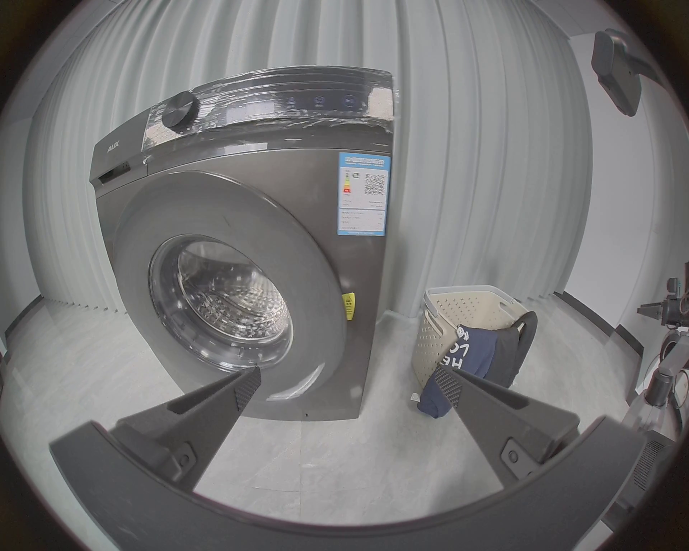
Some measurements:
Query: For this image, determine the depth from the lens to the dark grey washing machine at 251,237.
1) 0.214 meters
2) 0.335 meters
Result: 1
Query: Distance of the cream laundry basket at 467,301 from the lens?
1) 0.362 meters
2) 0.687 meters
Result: 2
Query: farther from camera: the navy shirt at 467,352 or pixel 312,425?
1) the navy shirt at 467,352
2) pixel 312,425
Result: 2
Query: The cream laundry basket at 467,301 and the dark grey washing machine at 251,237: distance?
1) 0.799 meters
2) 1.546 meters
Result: 1
